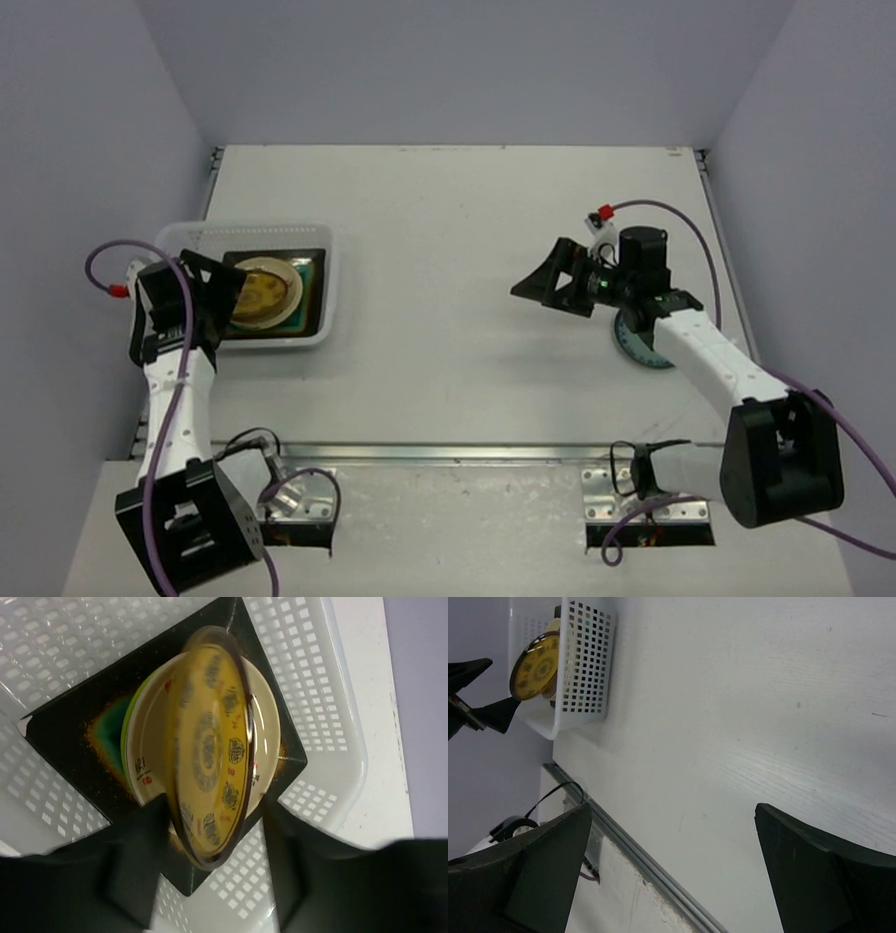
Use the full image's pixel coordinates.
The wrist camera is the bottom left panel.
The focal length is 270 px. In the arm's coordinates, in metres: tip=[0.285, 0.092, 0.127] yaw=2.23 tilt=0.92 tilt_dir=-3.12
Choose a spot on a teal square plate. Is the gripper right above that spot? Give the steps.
Teal square plate: at (70, 737)
Where the gripper would land: (208, 796)
Error right in the image: about -0.054 m
Error up in the image: about 0.032 m
Image right, in the arm's axes = (cos(yaw), sin(yaw)) = (cos(2.23), sin(2.23)) = (-0.612, 0.790)
Image up, in the arm's axes = (-sin(yaw), cos(yaw)) = (-0.790, -0.612)
Move = error right * image right + error up * image up = -0.054 * (-0.612, 0.790) + 0.032 * (-0.790, -0.612) = (0.008, -0.062) m
Goal = tip + move = (0.285, 0.092) + (0.008, -0.062) = (0.293, 0.030) m
Distance to move = sqrt(0.008^2 + (-0.062)^2) = 0.063 m
Lined up (within 0.02 m)? 0.063 >= 0.02, so no
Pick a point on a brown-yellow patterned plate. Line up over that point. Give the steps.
Brown-yellow patterned plate: at (210, 748)
Where the gripper would land: (208, 796)
Error right in the image: about 0.004 m
Error up in the image: about 0.027 m
Image right, in the arm's axes = (cos(yaw), sin(yaw)) = (cos(2.23), sin(2.23)) = (-0.612, 0.790)
Image up, in the arm's axes = (-sin(yaw), cos(yaw)) = (-0.790, -0.612)
Move = error right * image right + error up * image up = 0.004 * (-0.612, 0.790) + 0.027 * (-0.790, -0.612) = (-0.024, -0.013) m
Goal = tip + move = (0.285, 0.092) + (-0.024, -0.013) = (0.261, 0.079) m
Distance to move = sqrt((-0.024)^2 + (-0.013)^2) = 0.027 m
Lined up before moving (within 0.02 m)? 0.027 >= 0.02, so no
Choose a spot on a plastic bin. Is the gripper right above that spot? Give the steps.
Plastic bin: at (329, 723)
Where the gripper would land: (208, 796)
Error right in the image: about 0.174 m
Error up in the image: about 0.035 m
Image right, in the arm's axes = (cos(yaw), sin(yaw)) = (cos(2.23), sin(2.23)) = (-0.612, 0.790)
Image up, in the arm's axes = (-sin(yaw), cos(yaw)) = (-0.790, -0.612)
Move = error right * image right + error up * image up = 0.174 * (-0.612, 0.790) + 0.035 * (-0.790, -0.612) = (-0.134, 0.116) m
Goal = tip + move = (0.285, 0.092) + (-0.134, 0.116) = (0.151, 0.208) m
Distance to move = sqrt((-0.134)^2 + 0.116^2) = 0.177 m
Lined up (within 0.02 m)? 0.177 >= 0.02, so no
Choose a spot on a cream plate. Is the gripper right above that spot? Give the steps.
Cream plate: at (269, 723)
Where the gripper would land: (208, 796)
Error right in the image: about 0.096 m
Error up in the image: about 0.037 m
Image right, in the arm's axes = (cos(yaw), sin(yaw)) = (cos(2.23), sin(2.23)) = (-0.612, 0.790)
Image up, in the arm's axes = (-sin(yaw), cos(yaw)) = (-0.790, -0.612)
Move = error right * image right + error up * image up = 0.096 * (-0.612, 0.790) + 0.037 * (-0.790, -0.612) = (-0.088, 0.053) m
Goal = tip + move = (0.285, 0.092) + (-0.088, 0.053) = (0.197, 0.145) m
Distance to move = sqrt((-0.088)^2 + 0.053^2) = 0.103 m
Lined up (within 0.02 m)? 0.103 >= 0.02, so no
